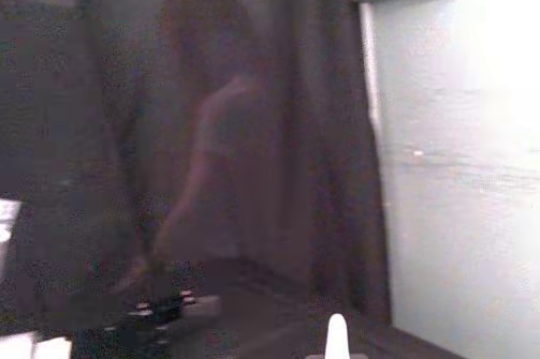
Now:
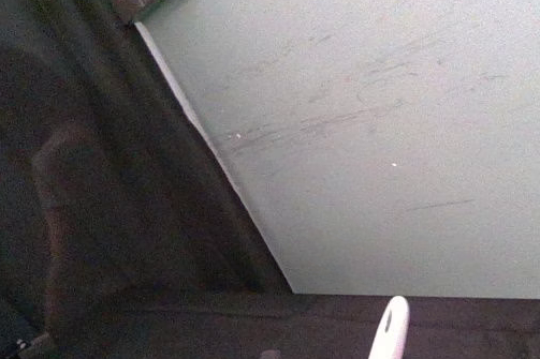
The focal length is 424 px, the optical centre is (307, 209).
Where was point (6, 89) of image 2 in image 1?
[222, 24]
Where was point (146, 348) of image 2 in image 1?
[274, 343]
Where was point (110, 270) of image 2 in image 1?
[233, 234]
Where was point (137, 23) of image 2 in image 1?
[365, 3]
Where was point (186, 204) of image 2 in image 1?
[330, 199]
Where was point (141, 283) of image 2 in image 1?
[255, 258]
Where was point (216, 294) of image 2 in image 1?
[357, 314]
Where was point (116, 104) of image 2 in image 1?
[310, 75]
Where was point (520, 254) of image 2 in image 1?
out of view
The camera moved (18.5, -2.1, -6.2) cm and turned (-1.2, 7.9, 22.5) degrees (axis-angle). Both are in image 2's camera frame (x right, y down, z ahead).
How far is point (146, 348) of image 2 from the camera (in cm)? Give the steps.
In image 1: (274, 343)
Lens distortion: small
With the camera's turn undone = (274, 343) rotated by (1.2, -7.9, -22.5) degrees = (269, 349)
Disparity in x = 269 - 146 = 123 px
Pixels from centre = 269 - 307 = -38 px
Depth = (focal length * move right - pixels from centre * move ahead) / disparity = (424 * 18.5 - (-38) * (-6.2)) / 123 = (7844 - 235.6) / 123 = 7608.4 / 123 = 61.9 cm
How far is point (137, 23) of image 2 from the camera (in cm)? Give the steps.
In image 1: (365, 3)
Lens distortion: small
With the camera's turn undone = (365, 3) rotated by (1.2, -7.9, -22.5) degrees = (222, -4)
Disparity in x = 222 - 137 = 85 px
Pixels from centre = 222 - 307 = -85 px
Depth = (focal length * move right - pixels from centre * move ahead) / disparity = (424 * 18.5 - (-85) * (-6.2)) / 85 = (7844 - 527) / 85 = 7317 / 85 = 86.1 cm
